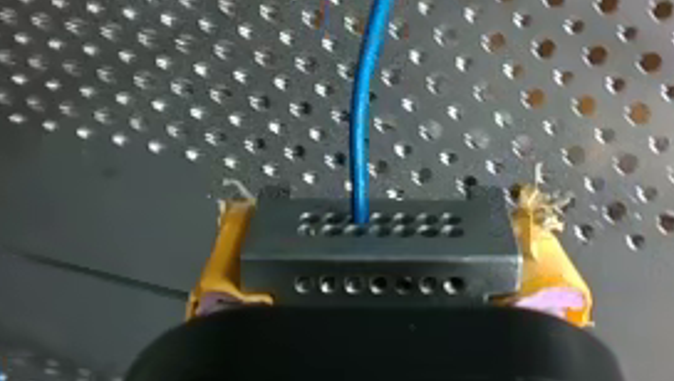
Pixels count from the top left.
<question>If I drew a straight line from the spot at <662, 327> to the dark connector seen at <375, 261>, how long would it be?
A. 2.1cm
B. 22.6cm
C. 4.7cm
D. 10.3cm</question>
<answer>B.</answer>
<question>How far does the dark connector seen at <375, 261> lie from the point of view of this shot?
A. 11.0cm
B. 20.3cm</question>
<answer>A.</answer>
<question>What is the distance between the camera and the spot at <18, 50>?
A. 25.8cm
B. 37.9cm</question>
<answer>B.</answer>
